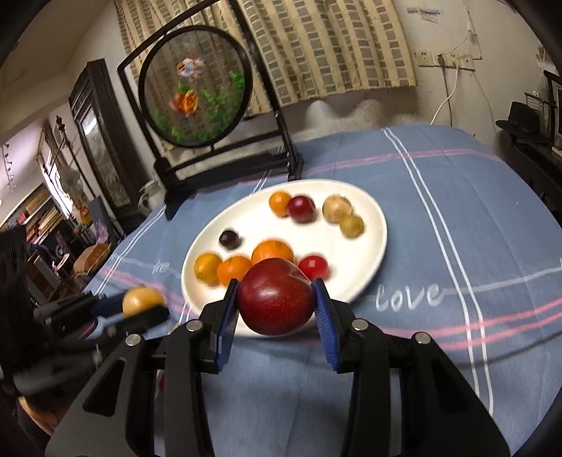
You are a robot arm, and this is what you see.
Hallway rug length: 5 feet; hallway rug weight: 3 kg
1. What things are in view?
A black gripper, a dark red round fruit, a white plate of assorted fruit, a blue table covering, a round decorated panel in a dark frame, and patterned curtains.
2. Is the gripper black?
Yes, the gripper is black.
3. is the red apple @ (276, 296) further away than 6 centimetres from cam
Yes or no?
Yes.
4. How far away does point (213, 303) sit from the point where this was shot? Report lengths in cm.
10 centimetres.
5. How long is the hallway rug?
5 feet
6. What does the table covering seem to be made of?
Fabric
